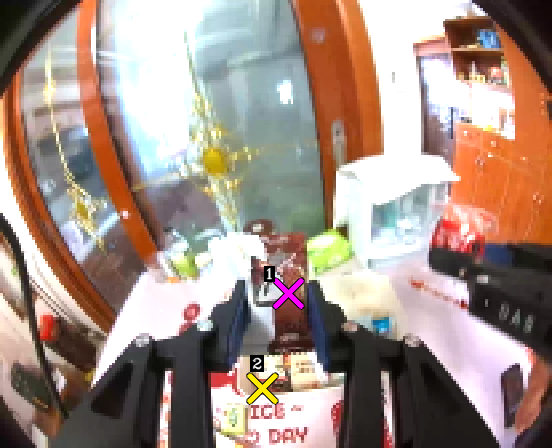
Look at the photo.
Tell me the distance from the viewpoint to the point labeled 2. Somewhere near 323 mm.
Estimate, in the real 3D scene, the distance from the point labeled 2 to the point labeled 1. Best guess: 338 mm.
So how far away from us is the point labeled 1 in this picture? I'd say 110 mm.
